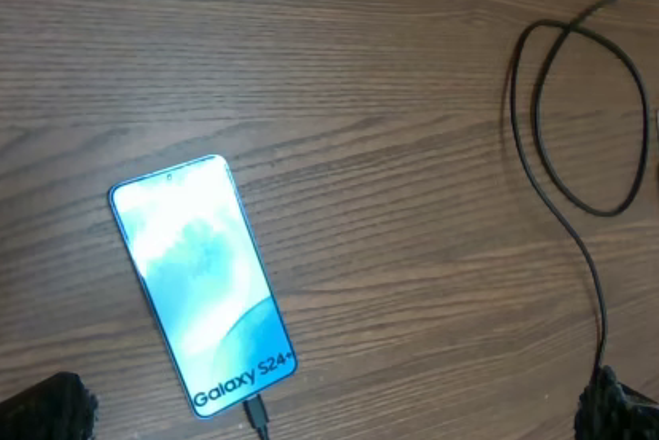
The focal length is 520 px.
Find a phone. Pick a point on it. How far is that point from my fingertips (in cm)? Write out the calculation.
Where the fingertips would meet: at (336, 402), depth ≈ 9.5 cm
Phone: at (183, 223), depth ≈ 32.6 cm
Ahead = object depth - fingertip depth = 32.6 - 9.5 = 23.1 cm
Right of the fingertips ≈ -9.9 cm
Down from the fingertips ≈ -3.1 cm
Straight-line distance = √(ahead² + right² + down²) = √(23.1² + (-9.9)² + (-3.1)²) = 25.3 cm
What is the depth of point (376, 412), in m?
0.39
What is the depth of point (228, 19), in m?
0.35
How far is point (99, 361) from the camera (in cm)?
31.0
